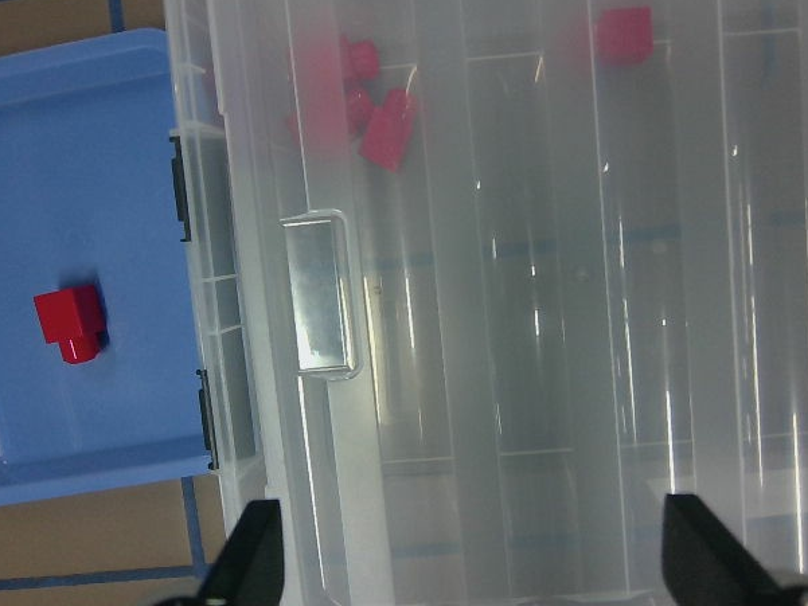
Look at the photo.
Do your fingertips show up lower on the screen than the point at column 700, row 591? No.
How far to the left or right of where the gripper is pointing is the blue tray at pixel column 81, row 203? Roughly 27.9 cm to the left.
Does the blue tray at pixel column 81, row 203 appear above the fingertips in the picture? Yes.
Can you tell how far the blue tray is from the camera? It's roughly 48.4 cm from the lens.
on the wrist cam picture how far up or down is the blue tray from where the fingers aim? Go 8.4 cm up.
